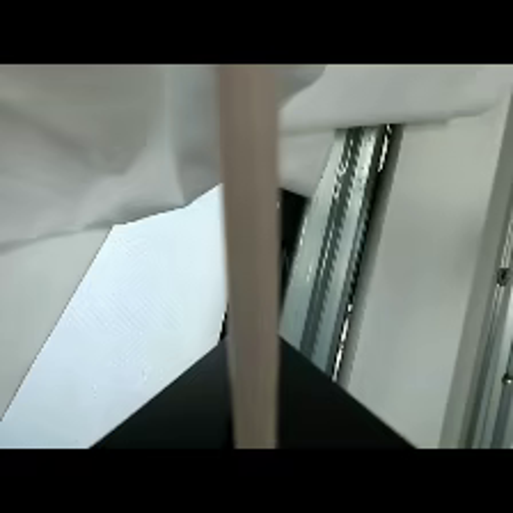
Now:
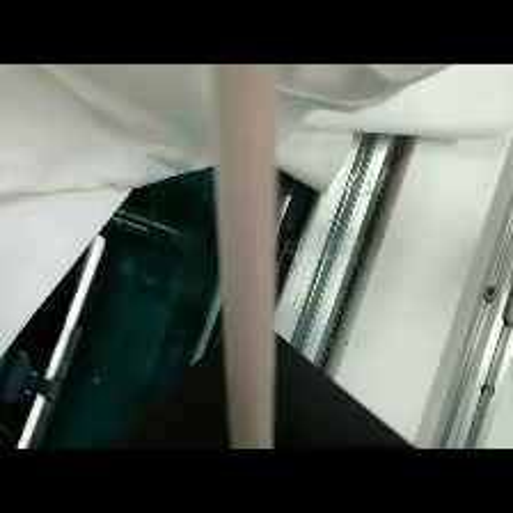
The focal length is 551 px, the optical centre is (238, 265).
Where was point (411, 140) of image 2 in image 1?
[399, 127]
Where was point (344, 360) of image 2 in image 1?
[357, 363]
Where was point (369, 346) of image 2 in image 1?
[381, 346]
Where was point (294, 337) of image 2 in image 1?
[301, 346]
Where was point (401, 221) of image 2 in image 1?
[399, 212]
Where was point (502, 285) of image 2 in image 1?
out of view
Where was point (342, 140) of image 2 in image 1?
[323, 140]
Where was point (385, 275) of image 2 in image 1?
[389, 271]
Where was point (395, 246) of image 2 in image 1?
[395, 239]
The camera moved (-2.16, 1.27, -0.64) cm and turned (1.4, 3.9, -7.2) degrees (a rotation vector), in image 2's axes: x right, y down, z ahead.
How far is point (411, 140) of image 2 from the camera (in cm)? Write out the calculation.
In image 1: (399, 127)
Lens distortion: small
With the camera's turn undone = (399, 127) rotated by (-1.4, -3.9, 7.2) degrees = (373, 162)
Disparity in x = 373 - 411 = -38 px
Pixels from centre = 373 - 238 = 135 px
Depth = (focal length × move right - pixels from centre × move ahead) / disparity = (551 × (-2.16) - 135 × (-0.64)) / (-38) = (-1190.16 - (-86.4)) / (-38) = -1103.76 / (-38) = 29.0 cm
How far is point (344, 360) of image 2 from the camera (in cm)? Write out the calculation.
In image 1: (357, 363)
Lens distortion: small
With the camera's turn undone = (357, 363) rotated by (-1.4, -3.9, 7.2) degrees = (305, 387)
Disparity in x = 305 - 344 = -39 px
Pixels from centre = 305 - 238 = 67 px
Depth = (focal length × move right - pixels from centre × move ahead) / disparity = (551 × (-2.16) - 67 × (-0.64)) / (-39) = (-1190.16 - (-42.88)) / (-39) = -1147.28 / (-39) = 29.4 cm
